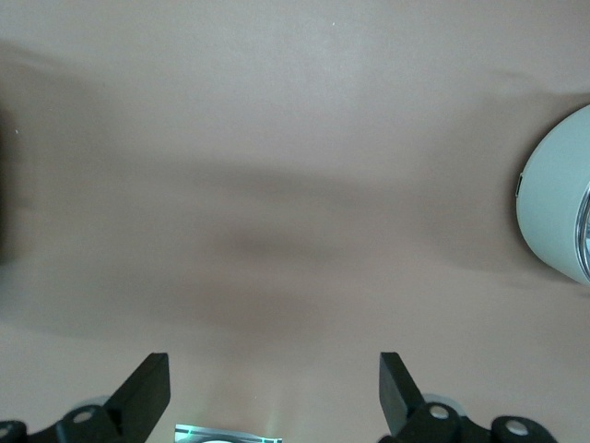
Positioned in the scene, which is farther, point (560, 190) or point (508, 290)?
point (508, 290)

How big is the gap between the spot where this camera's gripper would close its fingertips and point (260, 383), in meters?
0.51

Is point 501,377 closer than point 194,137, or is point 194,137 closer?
point 194,137

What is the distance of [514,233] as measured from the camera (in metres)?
0.53

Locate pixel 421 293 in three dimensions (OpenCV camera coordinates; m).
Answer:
(0.196, 0.107, 0.565)

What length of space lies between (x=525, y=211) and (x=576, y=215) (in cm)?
9.3

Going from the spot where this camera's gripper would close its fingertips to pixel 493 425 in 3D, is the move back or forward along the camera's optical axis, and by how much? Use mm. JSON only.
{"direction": "back", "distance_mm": 63}

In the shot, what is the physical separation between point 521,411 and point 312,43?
0.72m

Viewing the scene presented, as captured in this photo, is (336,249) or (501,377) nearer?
(336,249)

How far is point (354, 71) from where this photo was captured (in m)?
0.46

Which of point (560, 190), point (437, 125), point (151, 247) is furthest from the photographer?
point (151, 247)

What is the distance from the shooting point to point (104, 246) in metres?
0.54

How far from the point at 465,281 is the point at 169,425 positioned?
1.919ft

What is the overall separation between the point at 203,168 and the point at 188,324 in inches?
10.26

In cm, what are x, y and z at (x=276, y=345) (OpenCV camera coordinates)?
(-3.7, 20.1, 59.9)

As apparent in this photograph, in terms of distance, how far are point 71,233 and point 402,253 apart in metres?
0.50

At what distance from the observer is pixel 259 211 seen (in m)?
0.52

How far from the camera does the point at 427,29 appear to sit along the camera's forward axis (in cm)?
44.0

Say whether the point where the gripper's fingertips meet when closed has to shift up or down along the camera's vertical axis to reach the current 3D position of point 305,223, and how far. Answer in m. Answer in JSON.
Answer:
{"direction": "up", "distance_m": 0.065}

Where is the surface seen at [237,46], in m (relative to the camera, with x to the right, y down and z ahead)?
(-0.076, -0.224, 0.446)

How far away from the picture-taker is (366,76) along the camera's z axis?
0.46 metres

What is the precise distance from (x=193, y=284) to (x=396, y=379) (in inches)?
18.82

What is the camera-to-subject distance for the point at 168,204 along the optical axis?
0.52 metres

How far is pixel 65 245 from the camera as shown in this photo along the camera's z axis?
53.6 cm

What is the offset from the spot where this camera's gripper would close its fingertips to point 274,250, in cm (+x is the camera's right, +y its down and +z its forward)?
(-2.5, -2.5, 37.5)

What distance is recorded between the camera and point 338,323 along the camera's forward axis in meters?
0.58

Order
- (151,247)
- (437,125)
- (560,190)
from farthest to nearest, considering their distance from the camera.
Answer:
(151,247)
(437,125)
(560,190)
